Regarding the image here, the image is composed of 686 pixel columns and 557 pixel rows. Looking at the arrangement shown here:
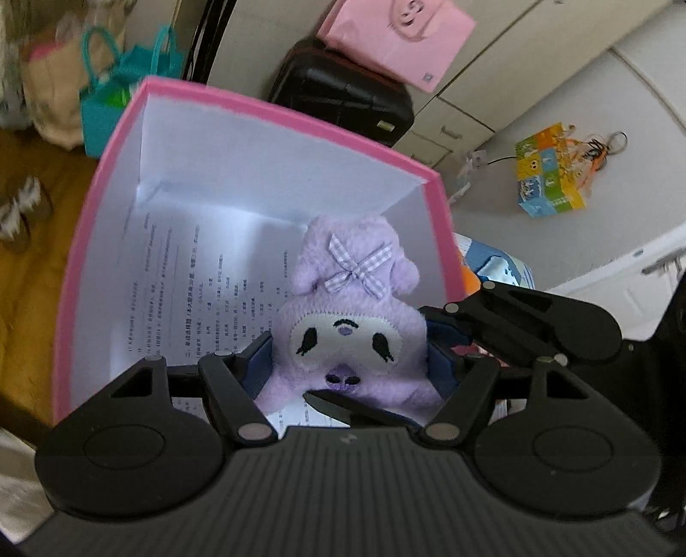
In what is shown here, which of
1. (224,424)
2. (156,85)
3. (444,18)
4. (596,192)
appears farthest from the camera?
(596,192)

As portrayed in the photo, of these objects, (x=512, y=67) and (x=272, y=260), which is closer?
(x=272, y=260)

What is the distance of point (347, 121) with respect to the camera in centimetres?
73.2

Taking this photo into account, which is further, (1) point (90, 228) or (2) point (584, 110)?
(2) point (584, 110)

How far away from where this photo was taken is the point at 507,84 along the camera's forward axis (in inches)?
33.68

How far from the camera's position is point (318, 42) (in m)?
0.657

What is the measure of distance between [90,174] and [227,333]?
3.042 feet

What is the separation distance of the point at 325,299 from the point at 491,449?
97 millimetres

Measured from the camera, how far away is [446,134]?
3.596 feet

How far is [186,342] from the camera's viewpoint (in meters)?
0.183

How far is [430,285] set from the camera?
21.5cm

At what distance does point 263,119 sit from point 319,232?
74 millimetres

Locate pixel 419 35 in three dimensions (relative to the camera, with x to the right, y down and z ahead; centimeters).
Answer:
(17.3, -54.4, 60.5)

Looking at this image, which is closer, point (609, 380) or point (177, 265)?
point (609, 380)

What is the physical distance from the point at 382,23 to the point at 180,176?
0.645 metres

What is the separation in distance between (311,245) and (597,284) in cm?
100.5

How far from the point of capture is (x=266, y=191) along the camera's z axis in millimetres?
220

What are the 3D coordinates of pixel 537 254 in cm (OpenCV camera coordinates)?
(60.5, -3.1, 88.4)

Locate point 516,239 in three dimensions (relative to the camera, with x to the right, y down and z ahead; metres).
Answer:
(0.572, -0.082, 0.965)

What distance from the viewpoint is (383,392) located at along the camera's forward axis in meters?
0.127

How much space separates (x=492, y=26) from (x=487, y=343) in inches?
37.13

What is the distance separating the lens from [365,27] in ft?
1.878

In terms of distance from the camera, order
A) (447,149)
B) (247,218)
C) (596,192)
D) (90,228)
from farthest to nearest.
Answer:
(447,149)
(596,192)
(247,218)
(90,228)
